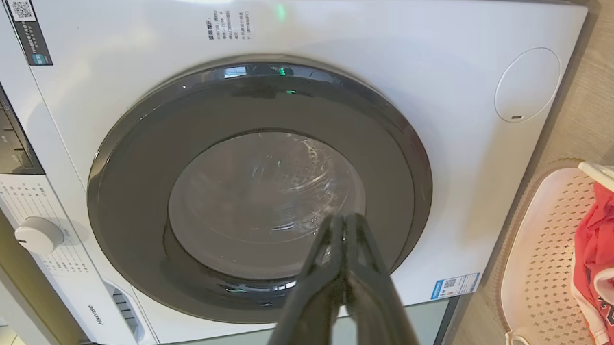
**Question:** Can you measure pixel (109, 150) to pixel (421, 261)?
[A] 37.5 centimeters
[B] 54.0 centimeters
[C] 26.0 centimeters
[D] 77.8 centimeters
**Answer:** B

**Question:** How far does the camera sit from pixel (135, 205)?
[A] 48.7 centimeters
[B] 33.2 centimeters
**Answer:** A

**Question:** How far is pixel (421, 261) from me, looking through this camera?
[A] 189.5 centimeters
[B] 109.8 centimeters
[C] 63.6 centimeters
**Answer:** C

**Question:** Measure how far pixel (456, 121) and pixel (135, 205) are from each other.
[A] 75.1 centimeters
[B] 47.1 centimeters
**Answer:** B

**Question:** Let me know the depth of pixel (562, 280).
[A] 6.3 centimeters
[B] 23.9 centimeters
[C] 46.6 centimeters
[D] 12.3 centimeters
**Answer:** C

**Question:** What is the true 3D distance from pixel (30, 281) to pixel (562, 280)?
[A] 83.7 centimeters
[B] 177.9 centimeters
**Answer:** A

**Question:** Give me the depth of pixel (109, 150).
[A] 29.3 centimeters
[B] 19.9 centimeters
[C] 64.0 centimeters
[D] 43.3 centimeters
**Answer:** D

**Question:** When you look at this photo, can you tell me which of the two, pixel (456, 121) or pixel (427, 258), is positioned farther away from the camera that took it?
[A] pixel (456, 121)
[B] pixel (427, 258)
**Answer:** B

